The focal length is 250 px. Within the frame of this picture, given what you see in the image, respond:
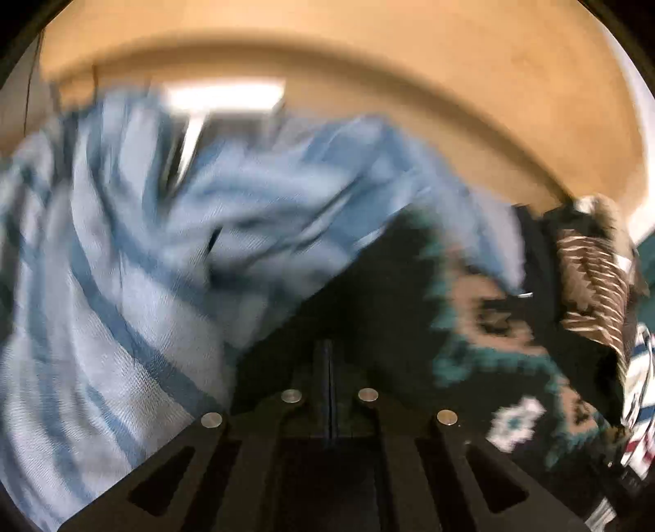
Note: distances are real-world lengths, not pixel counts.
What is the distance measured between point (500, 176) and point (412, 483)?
44.2 cm

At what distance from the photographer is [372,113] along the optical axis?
0.796 ft

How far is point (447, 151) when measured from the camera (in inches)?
11.33

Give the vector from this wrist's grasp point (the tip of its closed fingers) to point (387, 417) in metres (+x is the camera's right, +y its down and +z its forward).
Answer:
(0.021, 0.012, -0.059)

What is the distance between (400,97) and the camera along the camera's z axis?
0.221 metres

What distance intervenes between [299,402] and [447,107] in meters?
0.330

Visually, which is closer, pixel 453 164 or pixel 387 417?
pixel 387 417

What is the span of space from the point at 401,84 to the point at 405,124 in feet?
0.186

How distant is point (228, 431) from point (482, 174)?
1.425 ft

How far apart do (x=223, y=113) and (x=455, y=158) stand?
306mm

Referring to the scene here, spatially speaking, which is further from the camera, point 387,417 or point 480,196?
point 480,196

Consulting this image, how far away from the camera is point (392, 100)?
22.6 centimetres

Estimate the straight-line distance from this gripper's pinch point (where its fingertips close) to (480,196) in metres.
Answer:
0.337

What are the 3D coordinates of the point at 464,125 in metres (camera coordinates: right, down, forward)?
(0.183, -0.198, 0.247)

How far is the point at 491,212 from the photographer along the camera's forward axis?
298 mm

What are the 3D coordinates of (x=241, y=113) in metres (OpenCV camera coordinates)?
(-0.066, -0.130, 0.162)

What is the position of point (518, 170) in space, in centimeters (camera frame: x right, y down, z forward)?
(32.6, -17.8, 30.1)

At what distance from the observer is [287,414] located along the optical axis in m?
0.075

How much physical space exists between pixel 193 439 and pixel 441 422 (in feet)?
0.254

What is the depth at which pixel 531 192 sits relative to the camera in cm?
33.7

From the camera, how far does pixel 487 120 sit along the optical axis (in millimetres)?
230

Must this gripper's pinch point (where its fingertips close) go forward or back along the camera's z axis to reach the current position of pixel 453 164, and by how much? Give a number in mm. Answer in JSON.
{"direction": "forward", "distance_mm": 174}

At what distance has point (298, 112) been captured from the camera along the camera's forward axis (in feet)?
0.751
